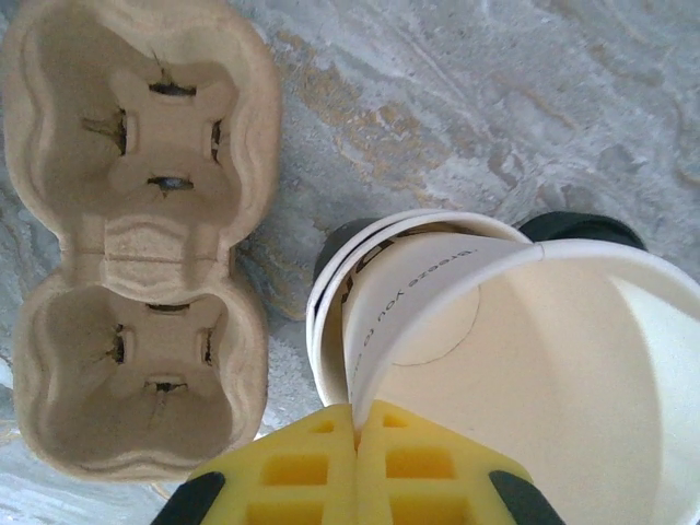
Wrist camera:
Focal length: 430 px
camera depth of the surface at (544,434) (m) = 0.13
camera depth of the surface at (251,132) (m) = 0.18
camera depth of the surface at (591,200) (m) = 0.28
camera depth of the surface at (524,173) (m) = 0.27
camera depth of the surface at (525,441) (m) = 0.13
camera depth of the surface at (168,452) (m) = 0.20
